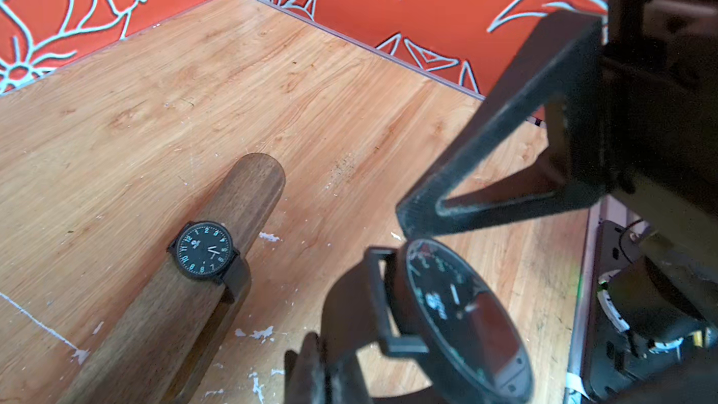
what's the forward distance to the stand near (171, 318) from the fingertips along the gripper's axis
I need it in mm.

91 mm.

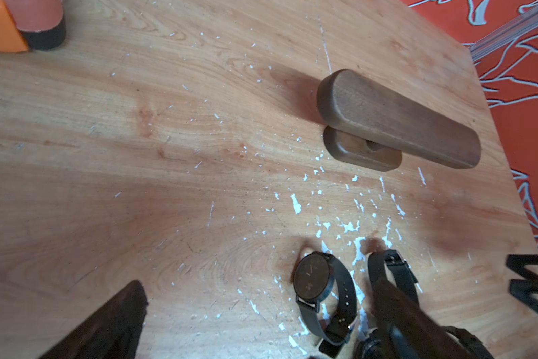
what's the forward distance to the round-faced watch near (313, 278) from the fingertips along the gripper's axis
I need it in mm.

72 mm.

